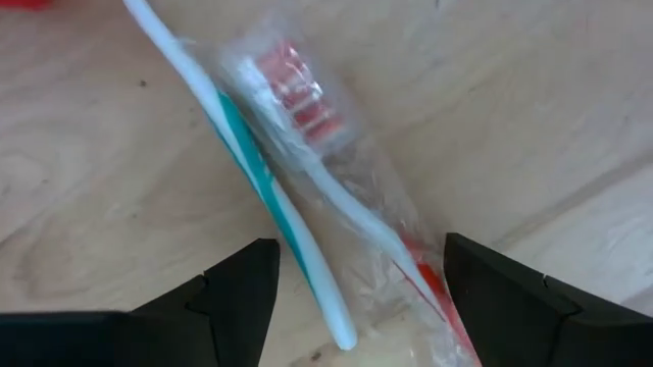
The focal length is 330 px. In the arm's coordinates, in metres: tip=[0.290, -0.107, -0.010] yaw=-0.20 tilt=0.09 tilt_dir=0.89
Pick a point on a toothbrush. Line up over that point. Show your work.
Toothbrush: pixel (220, 110)
Going straight down, the gripper lands at: (359, 244)
Gap right in the picture ~ -0.041 m
Gap up in the picture ~ 0.044 m
Picture right, in the arm's axes = (cos(yaw), sin(yaw)) = (cos(-0.20), sin(-0.20)) = (0.980, -0.199)
Picture up, in the arm's axes = (-sin(yaw), cos(yaw)) = (0.199, 0.980)
Move = gap right * picture right + gap up * picture up = -0.041 * (0.980, -0.199) + 0.044 * (0.199, 0.980) = (-0.031, 0.051) m
New position = tip + move = (0.290, -0.107) + (-0.031, 0.051) = (0.259, -0.056) m
Length of the move = sqrt((-0.031)**2 + 0.051**2) = 0.060 m
Lined up already (within 0.02 m)? 0.060 >= 0.02, so no
